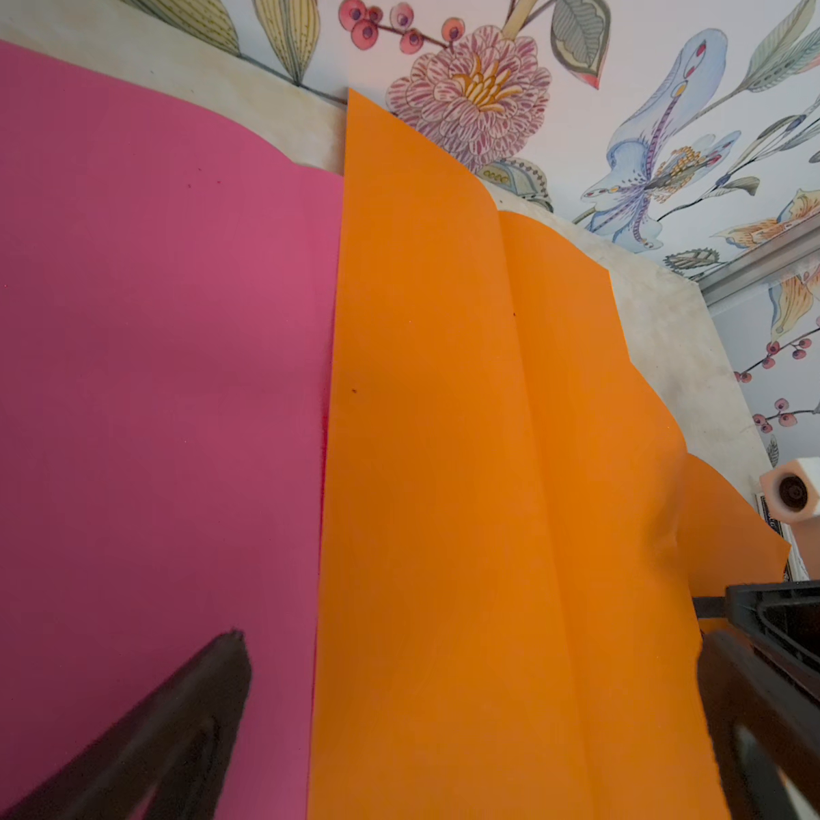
What left/right and up/down correction puts the pink sheet at (x=127, y=243) dead ahead of the jaws?

Left: 9.5 cm, up: 6.7 cm

What's the remaining forward stroke to the pink sheet at (x=127, y=243)?

6.8 cm

Do I correct left or right to get aligned with the orange sheet at (x=510, y=630)?

Right

How much more must the gripper move forward for its fingers to be level with the orange sheet at (x=510, y=630)?

5.1 cm

